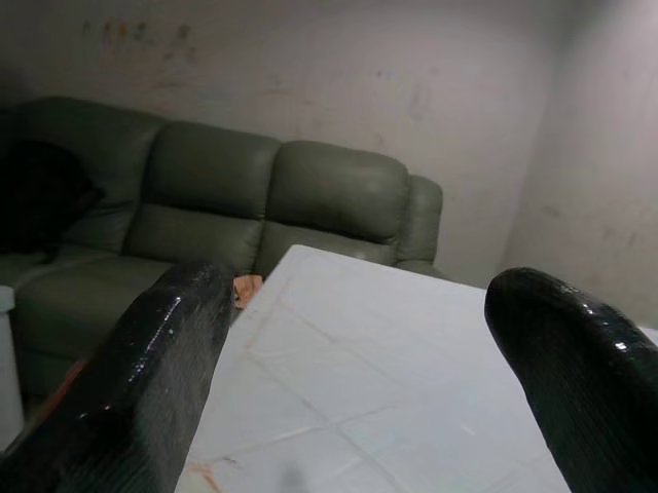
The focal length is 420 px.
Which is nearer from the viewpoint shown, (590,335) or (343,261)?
(590,335)

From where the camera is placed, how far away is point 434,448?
0.343m

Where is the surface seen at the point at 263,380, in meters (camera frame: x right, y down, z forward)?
(-0.068, 0.129, 0.385)

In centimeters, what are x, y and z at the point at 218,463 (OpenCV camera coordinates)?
(-8.1, 15.1, 28.0)

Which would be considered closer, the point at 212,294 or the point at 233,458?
the point at 212,294

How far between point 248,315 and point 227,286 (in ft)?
1.394

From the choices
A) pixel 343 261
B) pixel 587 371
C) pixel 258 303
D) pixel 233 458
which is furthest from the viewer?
pixel 343 261

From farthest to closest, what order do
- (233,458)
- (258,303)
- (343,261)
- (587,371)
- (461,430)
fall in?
1. (343,261)
2. (258,303)
3. (461,430)
4. (233,458)
5. (587,371)

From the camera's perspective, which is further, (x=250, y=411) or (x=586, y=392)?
(x=250, y=411)

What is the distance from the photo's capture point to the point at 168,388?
0.066 meters

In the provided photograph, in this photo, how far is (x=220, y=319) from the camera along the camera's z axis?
0.302ft

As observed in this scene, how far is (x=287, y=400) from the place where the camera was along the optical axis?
36.4 cm

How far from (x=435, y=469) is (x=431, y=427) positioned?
5.2cm

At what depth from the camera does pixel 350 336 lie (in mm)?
514

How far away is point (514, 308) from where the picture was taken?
0.299 ft

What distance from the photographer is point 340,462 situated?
0.306 m

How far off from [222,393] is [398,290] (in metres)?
0.481

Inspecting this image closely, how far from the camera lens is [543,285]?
0.086 metres

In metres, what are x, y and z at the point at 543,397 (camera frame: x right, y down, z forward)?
(0.040, 0.031, 0.081)

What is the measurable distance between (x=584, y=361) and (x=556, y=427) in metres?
0.017

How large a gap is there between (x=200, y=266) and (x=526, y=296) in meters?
0.070

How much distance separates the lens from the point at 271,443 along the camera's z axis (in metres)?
0.311

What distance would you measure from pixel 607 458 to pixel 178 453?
2.78 inches
